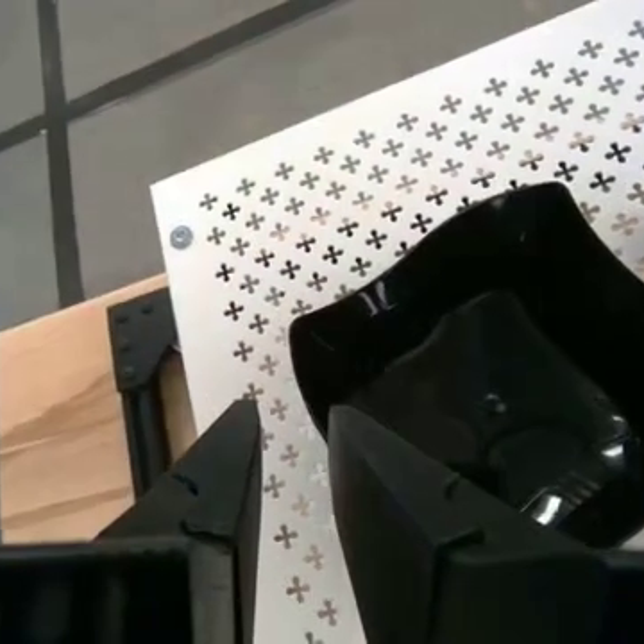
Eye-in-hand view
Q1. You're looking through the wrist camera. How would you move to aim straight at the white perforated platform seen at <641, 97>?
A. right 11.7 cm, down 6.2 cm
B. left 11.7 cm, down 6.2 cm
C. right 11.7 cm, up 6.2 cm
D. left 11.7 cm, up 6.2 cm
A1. C

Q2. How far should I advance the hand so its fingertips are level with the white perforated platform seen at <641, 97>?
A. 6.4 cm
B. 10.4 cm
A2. B

